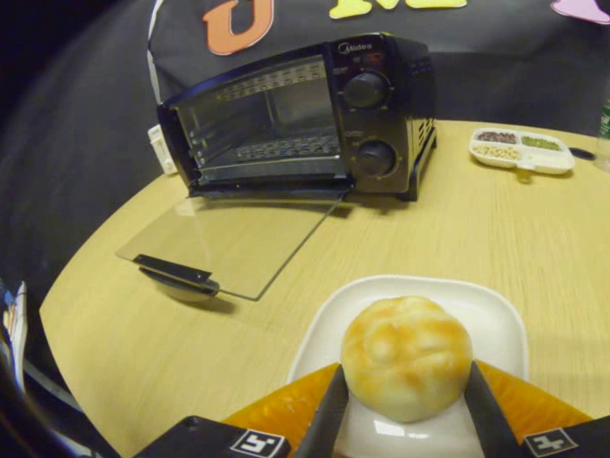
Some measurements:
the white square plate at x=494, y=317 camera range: 0.15 m
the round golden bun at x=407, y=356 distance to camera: 0.11 m
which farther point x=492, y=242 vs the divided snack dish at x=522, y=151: the divided snack dish at x=522, y=151
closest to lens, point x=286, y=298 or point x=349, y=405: point x=349, y=405
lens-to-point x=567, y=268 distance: 0.15 m
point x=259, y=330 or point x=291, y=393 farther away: point x=259, y=330
